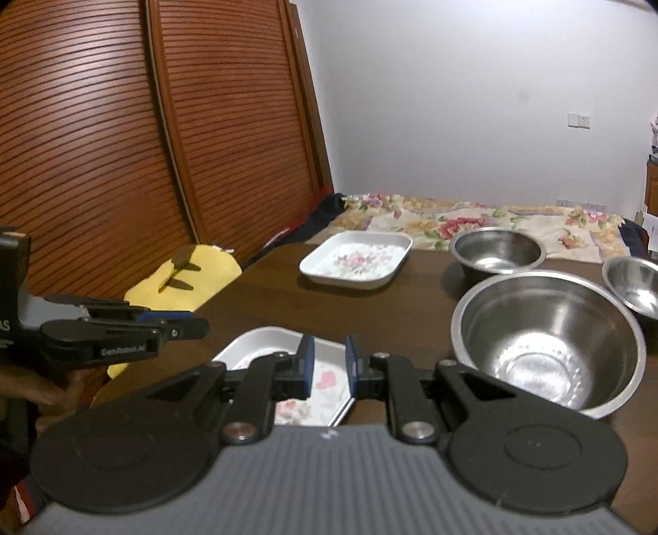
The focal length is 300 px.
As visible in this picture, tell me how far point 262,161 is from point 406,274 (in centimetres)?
91.1

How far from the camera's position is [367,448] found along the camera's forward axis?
5.2 centimetres

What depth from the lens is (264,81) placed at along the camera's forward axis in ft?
3.446

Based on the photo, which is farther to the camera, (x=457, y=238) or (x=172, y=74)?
(x=172, y=74)

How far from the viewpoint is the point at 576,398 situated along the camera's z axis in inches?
6.88

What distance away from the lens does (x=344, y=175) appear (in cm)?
240.3

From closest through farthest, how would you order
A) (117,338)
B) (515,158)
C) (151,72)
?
1. (117,338)
2. (151,72)
3. (515,158)

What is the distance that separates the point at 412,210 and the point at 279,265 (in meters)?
1.014

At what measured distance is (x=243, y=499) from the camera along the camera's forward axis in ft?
0.122

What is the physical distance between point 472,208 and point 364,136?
1187 millimetres

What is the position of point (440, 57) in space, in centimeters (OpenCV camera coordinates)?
(72.6, -140.7, 155.9)

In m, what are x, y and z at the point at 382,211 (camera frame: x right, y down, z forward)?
(0.236, -0.270, 1.374)

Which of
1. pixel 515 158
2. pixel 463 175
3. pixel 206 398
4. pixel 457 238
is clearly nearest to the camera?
pixel 206 398

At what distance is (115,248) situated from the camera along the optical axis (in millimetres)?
698

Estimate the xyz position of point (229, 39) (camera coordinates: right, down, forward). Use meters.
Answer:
(-0.378, -0.860, 0.850)

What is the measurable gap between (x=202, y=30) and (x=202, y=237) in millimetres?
751

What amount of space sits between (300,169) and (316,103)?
3.773 ft

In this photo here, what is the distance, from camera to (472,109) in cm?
164.8

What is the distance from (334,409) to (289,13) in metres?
1.557

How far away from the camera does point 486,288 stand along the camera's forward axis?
249 millimetres

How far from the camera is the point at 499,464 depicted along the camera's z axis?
0.133 feet

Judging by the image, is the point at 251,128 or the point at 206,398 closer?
the point at 206,398

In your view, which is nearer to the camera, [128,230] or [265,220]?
[128,230]
